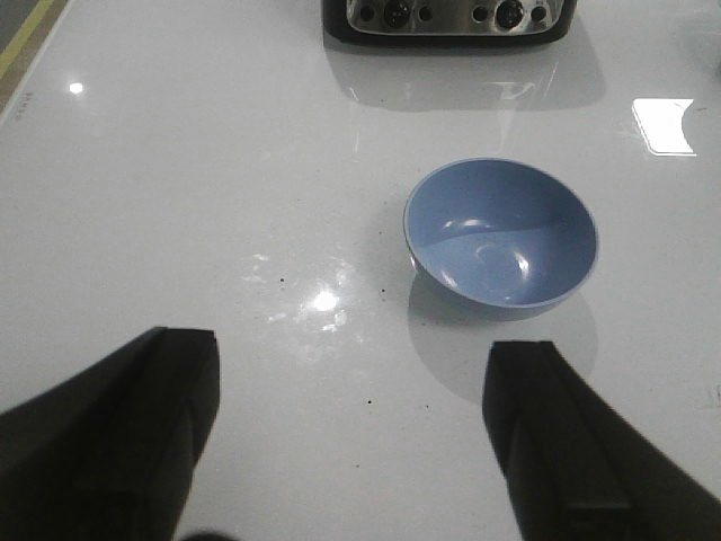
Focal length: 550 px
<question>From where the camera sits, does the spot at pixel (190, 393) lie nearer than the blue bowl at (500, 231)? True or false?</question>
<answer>true</answer>
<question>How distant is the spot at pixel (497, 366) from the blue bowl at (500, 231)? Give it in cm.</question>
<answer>35.9 centimeters</answer>
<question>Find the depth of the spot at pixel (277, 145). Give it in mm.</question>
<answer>517 millimeters</answer>
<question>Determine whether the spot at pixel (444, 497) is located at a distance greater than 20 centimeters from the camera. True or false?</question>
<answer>true</answer>
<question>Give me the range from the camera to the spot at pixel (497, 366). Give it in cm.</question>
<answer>10.3 centimeters</answer>
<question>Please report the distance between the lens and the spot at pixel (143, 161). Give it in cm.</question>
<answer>50.3 centimeters</answer>
